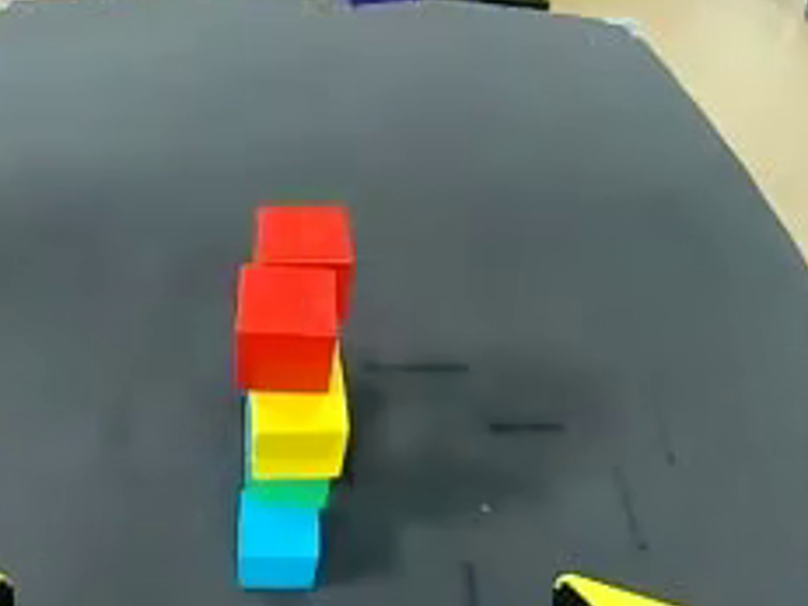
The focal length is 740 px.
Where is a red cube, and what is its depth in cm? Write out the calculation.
Pixel: (281, 320)
Endpoints: (286, 267), (286, 390)
Span in the image = 390 - 267 = 123 px
Actual span: about 3.9 cm
Distance = focal length * actual span / span in the image = 740 * 3.9 / 123 = 23.5 cm
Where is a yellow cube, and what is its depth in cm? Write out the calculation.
Pixel: (299, 432)
Endpoints: (250, 415), (348, 415)
Span in the image = 348 - 250 = 98 px
Actual span: about 3.1 cm
Distance = focal length * actual span / span in the image = 740 * 3.1 / 98 = 23.4 cm
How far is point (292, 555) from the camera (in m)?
0.266
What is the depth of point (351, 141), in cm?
50.8
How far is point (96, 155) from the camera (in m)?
0.485
